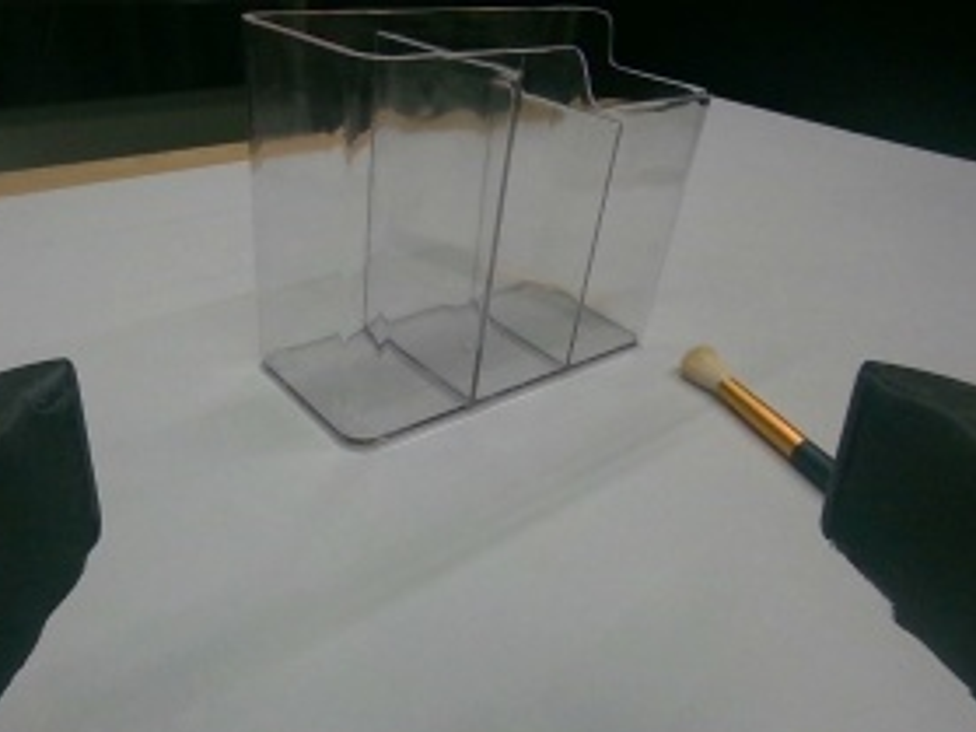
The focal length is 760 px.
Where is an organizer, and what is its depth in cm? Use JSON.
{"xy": [474, 155], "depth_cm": 18.1}
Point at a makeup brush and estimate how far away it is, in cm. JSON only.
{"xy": [704, 373], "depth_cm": 25.0}
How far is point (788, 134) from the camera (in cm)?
56.7
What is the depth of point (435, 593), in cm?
17.0
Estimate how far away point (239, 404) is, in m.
0.23
